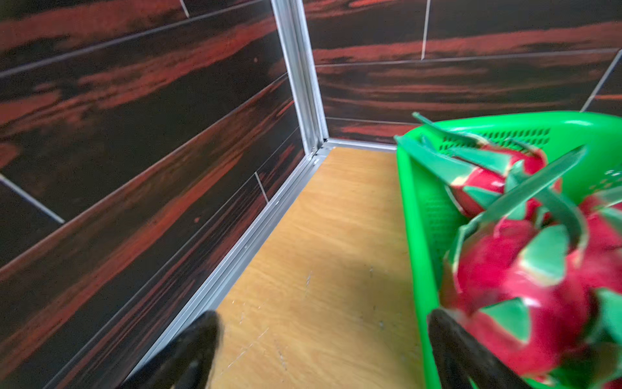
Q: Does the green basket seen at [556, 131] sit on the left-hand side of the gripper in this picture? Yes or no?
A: no
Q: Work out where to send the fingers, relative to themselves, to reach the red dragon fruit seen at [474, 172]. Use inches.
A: right: 6.5 inches, then up: 0.2 inches, then forward: 6.1 inches
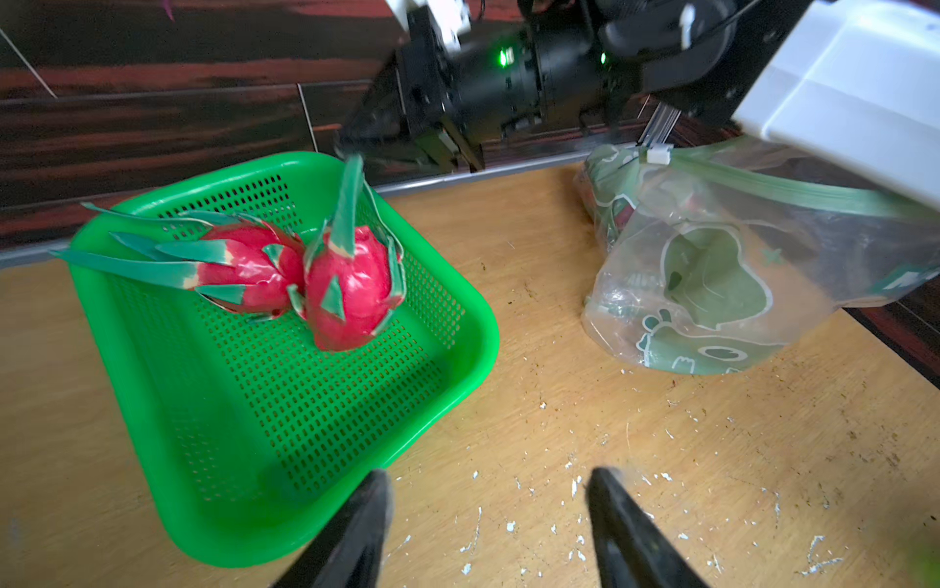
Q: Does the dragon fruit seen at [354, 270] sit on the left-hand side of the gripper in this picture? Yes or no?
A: yes
